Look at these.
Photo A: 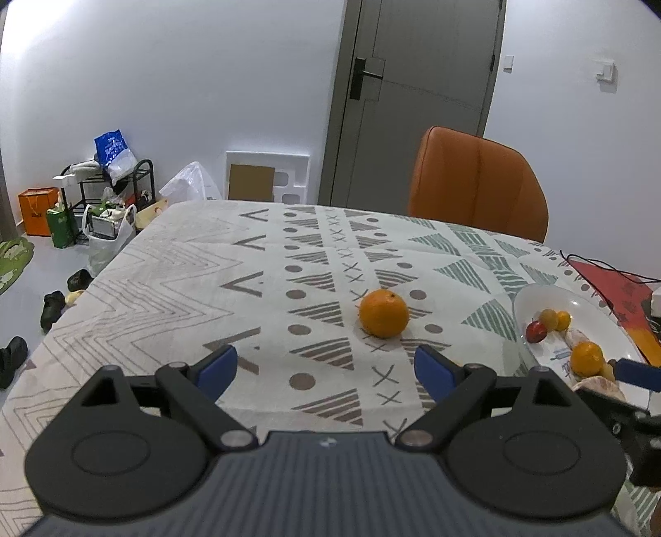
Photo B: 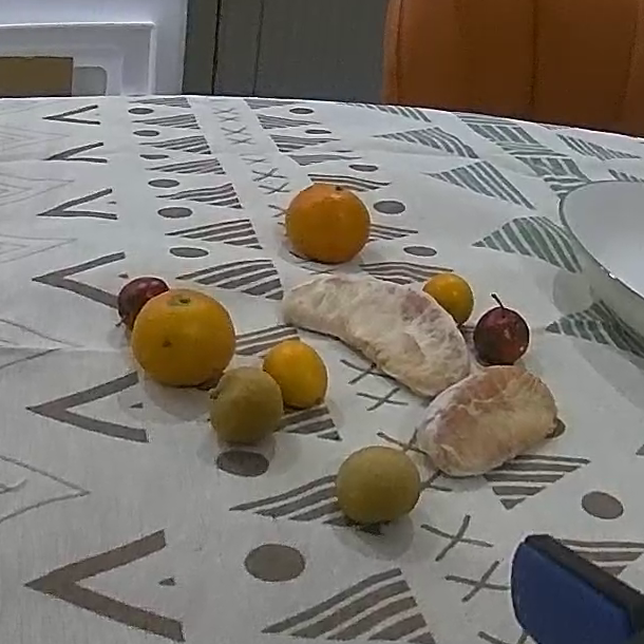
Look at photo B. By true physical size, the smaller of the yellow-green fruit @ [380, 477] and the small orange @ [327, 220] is the yellow-green fruit.
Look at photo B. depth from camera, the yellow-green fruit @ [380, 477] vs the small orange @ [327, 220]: closer
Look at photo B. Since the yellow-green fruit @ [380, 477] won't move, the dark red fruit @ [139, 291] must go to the right in the image to meet it.
